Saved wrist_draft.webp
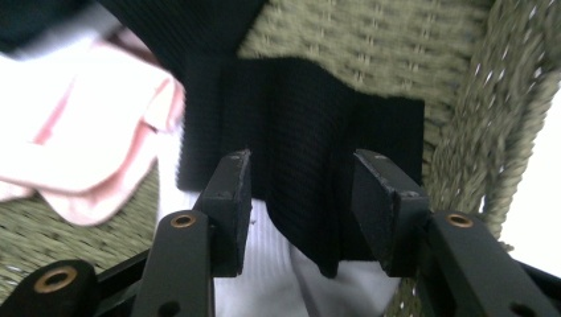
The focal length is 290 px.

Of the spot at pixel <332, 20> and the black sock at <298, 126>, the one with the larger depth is the spot at pixel <332, 20>.
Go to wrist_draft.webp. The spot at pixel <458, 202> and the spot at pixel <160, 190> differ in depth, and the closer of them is the spot at pixel <458, 202>.
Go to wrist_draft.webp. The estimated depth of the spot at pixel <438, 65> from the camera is 15.9 centimetres.
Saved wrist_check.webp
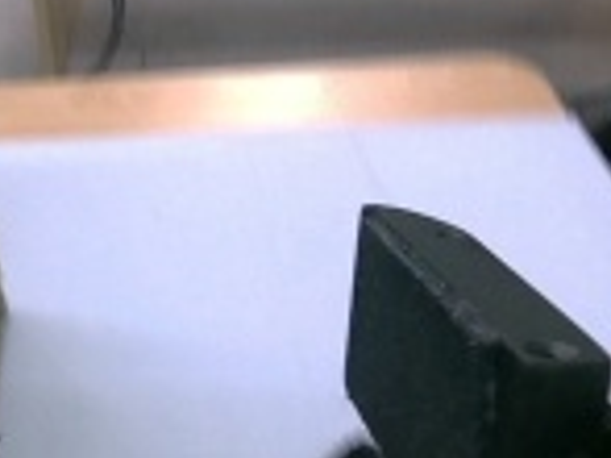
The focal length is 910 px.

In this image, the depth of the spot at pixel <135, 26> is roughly 191.0 centimetres.
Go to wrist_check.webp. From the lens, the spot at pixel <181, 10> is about 196.0 centimetres away.
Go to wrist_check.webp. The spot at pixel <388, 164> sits 36.8 centimetres from the camera.
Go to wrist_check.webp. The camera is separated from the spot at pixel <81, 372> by 27.8 centimetres.
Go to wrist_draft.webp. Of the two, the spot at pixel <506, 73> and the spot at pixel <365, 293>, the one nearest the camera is the spot at pixel <506, 73>.
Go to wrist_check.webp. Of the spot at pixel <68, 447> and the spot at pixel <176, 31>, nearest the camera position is the spot at pixel <68, 447>.
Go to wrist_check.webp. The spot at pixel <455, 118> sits 39.3 centimetres from the camera.
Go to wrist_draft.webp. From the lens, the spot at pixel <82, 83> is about 15.4 centimetres away.
